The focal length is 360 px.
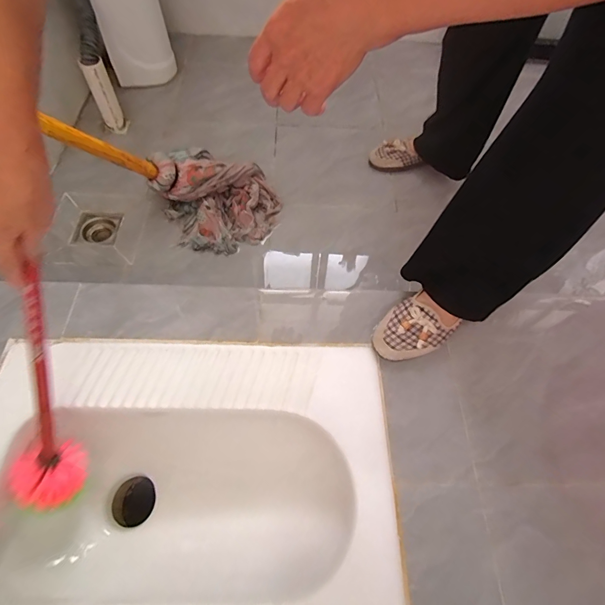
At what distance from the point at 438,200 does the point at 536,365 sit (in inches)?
18.74

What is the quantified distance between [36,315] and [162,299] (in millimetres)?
200

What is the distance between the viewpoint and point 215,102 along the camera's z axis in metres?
1.086

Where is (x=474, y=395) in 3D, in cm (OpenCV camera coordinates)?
(25.7, 14.0, 54.3)

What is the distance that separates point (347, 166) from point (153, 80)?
67.7 cm

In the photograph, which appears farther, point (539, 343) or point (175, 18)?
point (175, 18)

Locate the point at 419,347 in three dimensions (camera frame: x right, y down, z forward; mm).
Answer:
(175, 67, 541)

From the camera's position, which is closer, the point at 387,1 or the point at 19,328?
the point at 387,1

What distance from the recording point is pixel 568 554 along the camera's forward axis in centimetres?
45.2

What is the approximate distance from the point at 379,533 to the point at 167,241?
689 millimetres

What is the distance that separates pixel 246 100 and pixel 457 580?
118.7 cm

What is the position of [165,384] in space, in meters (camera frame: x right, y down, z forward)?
(-0.201, 0.120, 0.532)

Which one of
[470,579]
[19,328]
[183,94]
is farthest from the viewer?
[183,94]

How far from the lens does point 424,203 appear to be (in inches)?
35.11

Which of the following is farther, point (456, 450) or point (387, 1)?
point (456, 450)

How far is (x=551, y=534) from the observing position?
0.462m

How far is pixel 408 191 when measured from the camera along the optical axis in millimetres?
915

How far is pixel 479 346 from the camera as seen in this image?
585 mm

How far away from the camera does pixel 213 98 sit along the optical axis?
1.094 m

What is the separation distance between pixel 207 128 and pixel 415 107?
0.606 meters

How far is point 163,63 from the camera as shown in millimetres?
1117

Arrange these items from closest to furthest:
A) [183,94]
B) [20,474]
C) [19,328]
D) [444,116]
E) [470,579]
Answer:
1. [470,579]
2. [20,474]
3. [19,328]
4. [444,116]
5. [183,94]

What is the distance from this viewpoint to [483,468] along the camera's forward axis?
1.598ft
